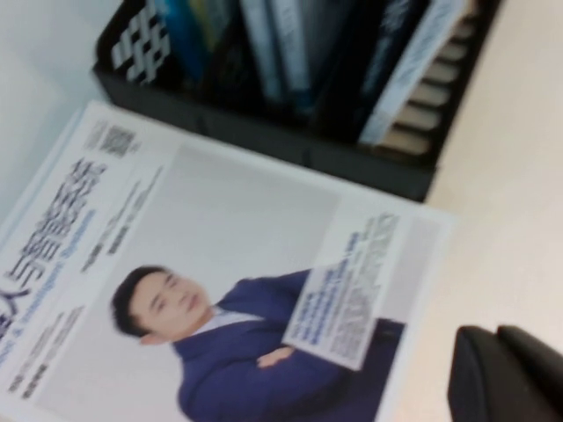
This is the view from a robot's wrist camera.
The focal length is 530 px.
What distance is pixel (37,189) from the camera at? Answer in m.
about 0.401 meters
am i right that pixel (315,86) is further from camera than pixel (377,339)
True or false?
true
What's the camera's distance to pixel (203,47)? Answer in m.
about 0.414 meters
